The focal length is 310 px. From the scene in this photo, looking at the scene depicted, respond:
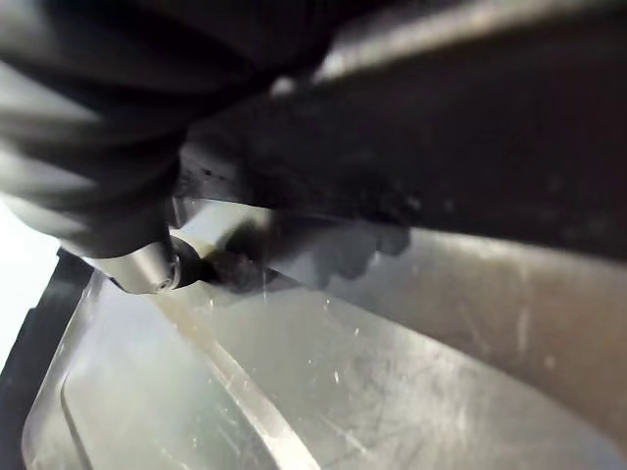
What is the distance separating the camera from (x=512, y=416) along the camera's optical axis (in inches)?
2.07

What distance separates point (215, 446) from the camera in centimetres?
9.4

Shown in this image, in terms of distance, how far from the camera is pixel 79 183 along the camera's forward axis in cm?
6.1

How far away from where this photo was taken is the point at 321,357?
0.08 meters

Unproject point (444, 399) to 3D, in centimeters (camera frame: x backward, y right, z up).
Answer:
(-6.0, 2.8, -2.9)

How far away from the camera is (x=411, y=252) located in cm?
7.3

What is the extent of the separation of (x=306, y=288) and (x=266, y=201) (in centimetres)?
3.2

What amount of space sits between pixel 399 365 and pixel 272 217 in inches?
2.39

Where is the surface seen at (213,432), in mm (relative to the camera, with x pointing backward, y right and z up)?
(-96, -26, -56)

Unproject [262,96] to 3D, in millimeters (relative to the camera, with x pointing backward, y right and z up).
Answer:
(-64, -8, 32)

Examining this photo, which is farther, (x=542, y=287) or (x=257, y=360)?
(x=257, y=360)

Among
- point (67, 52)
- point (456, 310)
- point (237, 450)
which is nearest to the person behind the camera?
point (67, 52)

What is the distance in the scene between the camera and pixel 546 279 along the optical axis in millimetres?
55

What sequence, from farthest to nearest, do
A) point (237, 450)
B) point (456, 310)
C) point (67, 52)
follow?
1. point (237, 450)
2. point (456, 310)
3. point (67, 52)

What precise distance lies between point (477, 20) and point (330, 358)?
7.0 cm

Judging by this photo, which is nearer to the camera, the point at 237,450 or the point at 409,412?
the point at 409,412

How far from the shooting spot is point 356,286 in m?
0.08

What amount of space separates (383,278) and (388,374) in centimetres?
2.2

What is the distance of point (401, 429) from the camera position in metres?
0.06

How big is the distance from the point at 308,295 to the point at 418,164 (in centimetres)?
4.6

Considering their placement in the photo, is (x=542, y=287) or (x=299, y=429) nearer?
(x=542, y=287)

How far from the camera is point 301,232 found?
0.10 metres

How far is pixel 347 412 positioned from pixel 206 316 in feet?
0.21
